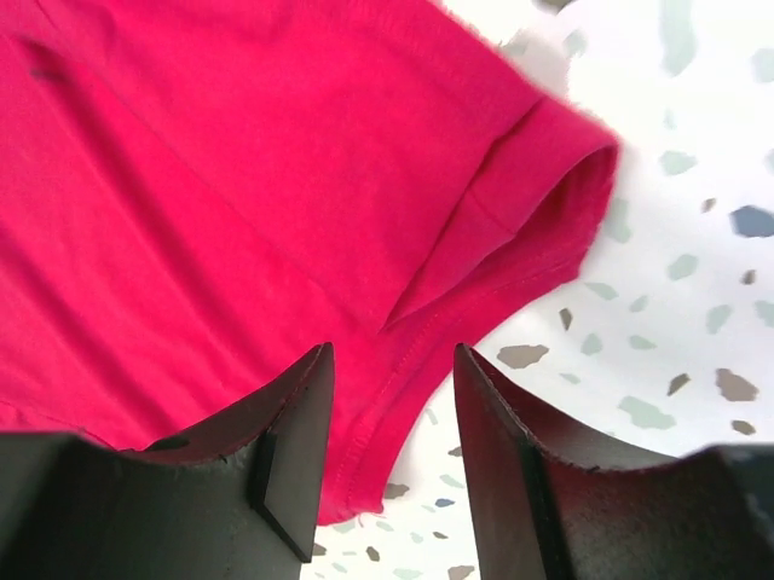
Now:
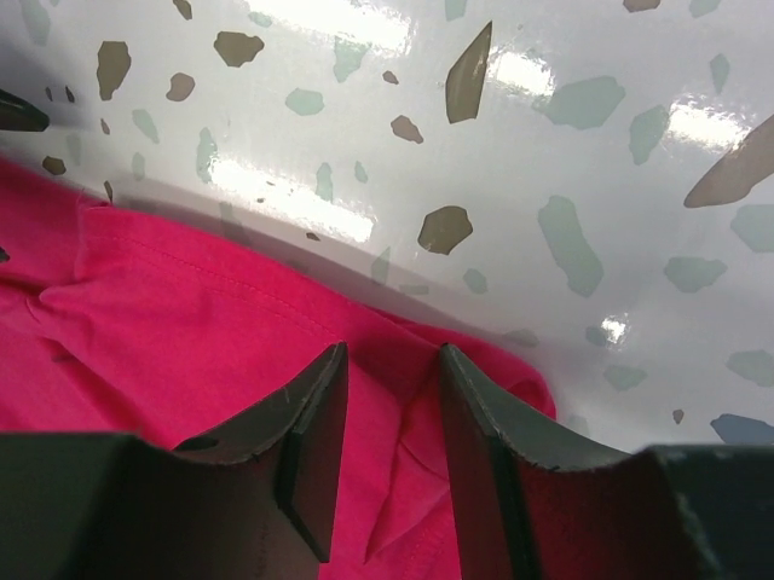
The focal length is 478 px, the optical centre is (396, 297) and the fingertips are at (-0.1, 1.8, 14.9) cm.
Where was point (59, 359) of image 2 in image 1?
[42, 74]
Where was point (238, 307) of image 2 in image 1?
[325, 22]
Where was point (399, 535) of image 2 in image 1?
[423, 305]
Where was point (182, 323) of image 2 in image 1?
[243, 38]
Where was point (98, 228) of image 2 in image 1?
out of view
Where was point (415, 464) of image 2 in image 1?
[478, 213]
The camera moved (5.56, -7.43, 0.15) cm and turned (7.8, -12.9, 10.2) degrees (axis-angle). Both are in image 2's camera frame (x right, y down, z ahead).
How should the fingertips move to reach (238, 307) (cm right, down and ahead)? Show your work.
Same point in image 1: (325, 22)
Lens distortion: small
With the camera's turn undone = (325, 22) rotated by (-7.8, 12.9, -10.2) degrees = (396, 113)
Disparity in y = 113 - 307 = -194 px
Pixels from centre = 113 - 297 = -184 px
Depth = (focal length * move down - pixels from centre * move ahead) / disparity = (478 * (-7.43) - (-184) * 0.15) / (-194) = (-3551.54 - (-27.6)) / (-194) = -3523.94 / (-194) = 18.2 cm
Right of the camera = (x - centre x) * depth / focal length = (238 - 396) * 18.2 / 478 = -6.0 cm
Down from the camera = (y - centre y) * depth / focal length = (307 - 297) * 18.2 / 478 = 0.4 cm
From the fingertips = (right, down, depth) - fingertips = (-6.0, 0.4, 18.2) - (-0.1, 1.8, 14.9) = (-5.9, -1.4, 3.3) cm
Between the fingers? no
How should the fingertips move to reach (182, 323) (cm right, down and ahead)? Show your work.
Same point in image 1: (243, 38)
Lens distortion: small
With the camera's turn undone = (243, 38) rotated by (-7.8, 12.9, -10.2) degrees = (327, 146)
Disparity in y = 146 - 323 = -177 px
Pixels from centre = 146 - 297 = -151 px
Depth = (focal length * move down - pixels from centre * move ahead) / disparity = (478 * (-7.43) - (-151) * 0.15) / (-177) = (-3551.54 - (-22.65)) / (-177) = -3528.89 / (-177) = 19.9 cm
Right of the camera = (x - centre x) * depth / focal length = (182 - 396) * 19.9 / 478 = -8.9 cm
Down from the camera = (y - centre y) * depth / focal length = (323 - 297) * 19.9 / 478 = 1.1 cm
From the fingertips = (right, down, depth) - fingertips = (-8.9, 1.1, 19.9) - (-0.1, 1.8, 14.9) = (-8.8, -0.7, 5.0) cm
Between the fingers? no
